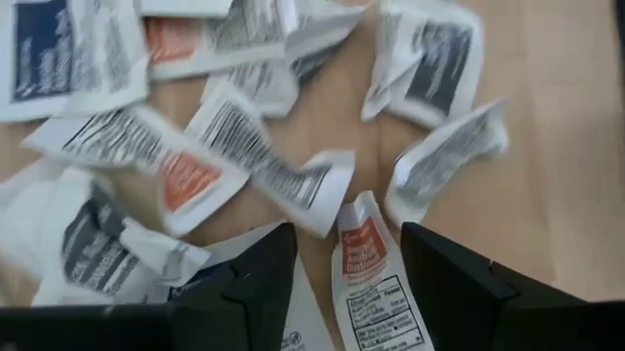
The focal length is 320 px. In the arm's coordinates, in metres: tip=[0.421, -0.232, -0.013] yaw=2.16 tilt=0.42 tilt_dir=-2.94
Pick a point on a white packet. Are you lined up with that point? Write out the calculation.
White packet: at (363, 318)
Where the gripper would land: (344, 233)
Error right in the image ≈ 0.005 m
Error up in the image ≈ -0.027 m
Image right, in the arm's axes = (cos(yaw), sin(yaw)) = (cos(2.16), sin(2.16)) = (-0.556, 0.831)
Image up, in the arm's axes = (-sin(yaw), cos(yaw)) = (-0.831, -0.556)
Move = error right × image right + error up × image up = 0.005 × (-0.556, 0.831) + (-0.027) × (-0.831, -0.556) = (0.020, 0.019) m
New position = tip + move = (0.421, -0.232) + (0.020, 0.019) = (0.441, -0.213) m
Distance to move = √(0.020² + 0.019²) = 0.028 m
Lined up (within 0.02 m)? 0.028 ≥ 0.02, so no
